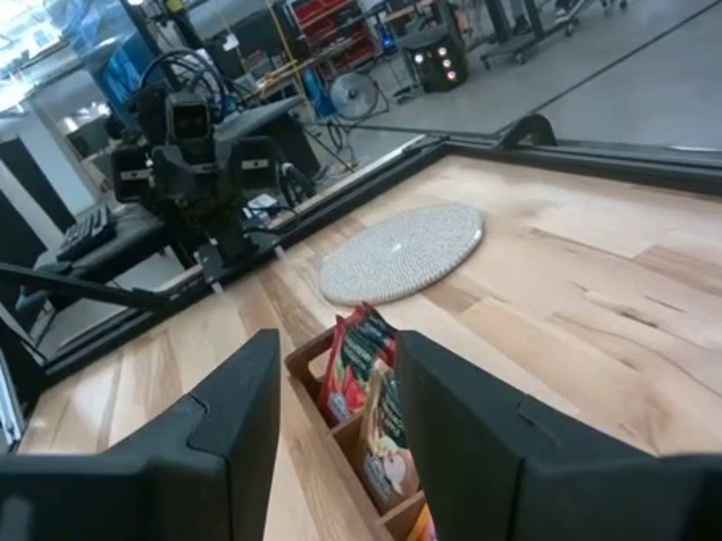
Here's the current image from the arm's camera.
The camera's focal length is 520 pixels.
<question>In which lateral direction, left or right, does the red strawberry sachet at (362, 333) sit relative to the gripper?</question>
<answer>right</answer>
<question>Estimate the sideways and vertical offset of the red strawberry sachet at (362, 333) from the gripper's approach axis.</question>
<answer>right by 4.0 cm; down by 11.9 cm</answer>
